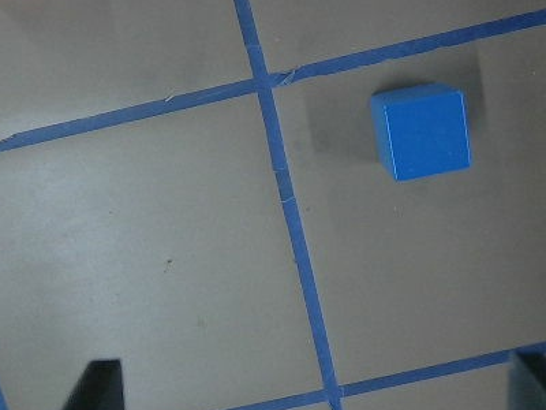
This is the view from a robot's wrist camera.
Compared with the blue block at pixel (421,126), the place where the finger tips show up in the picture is lower.
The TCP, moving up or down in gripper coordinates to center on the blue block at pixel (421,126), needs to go 0.041 m up.
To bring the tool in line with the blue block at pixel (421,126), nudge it right.
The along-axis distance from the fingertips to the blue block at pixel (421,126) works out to 0.231 m.
